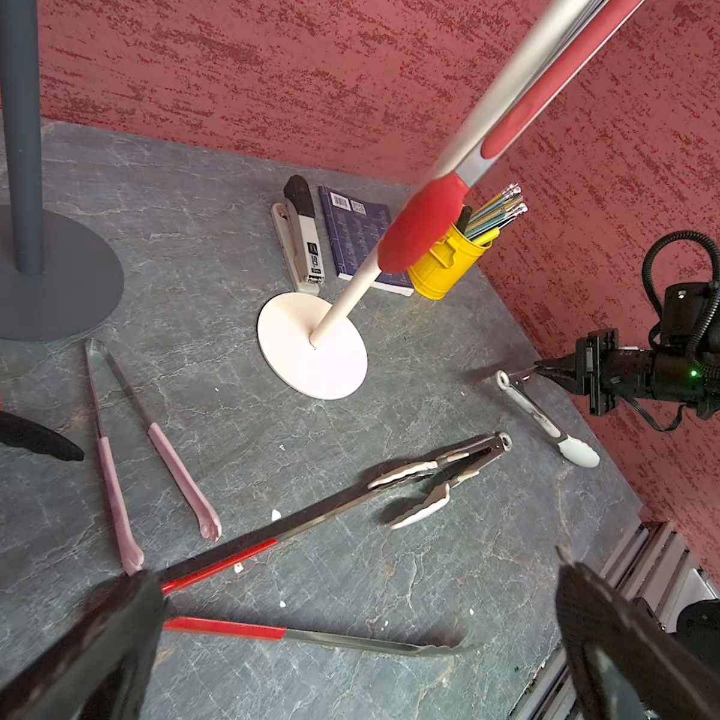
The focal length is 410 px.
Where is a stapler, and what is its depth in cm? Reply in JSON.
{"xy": [294, 216], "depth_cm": 51.9}
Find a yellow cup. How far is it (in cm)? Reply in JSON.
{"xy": [455, 253], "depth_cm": 59.7}
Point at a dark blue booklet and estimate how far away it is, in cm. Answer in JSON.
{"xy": [359, 221], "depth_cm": 65.9}
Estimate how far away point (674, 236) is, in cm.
47.7
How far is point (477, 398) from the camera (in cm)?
58.9
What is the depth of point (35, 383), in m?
0.30
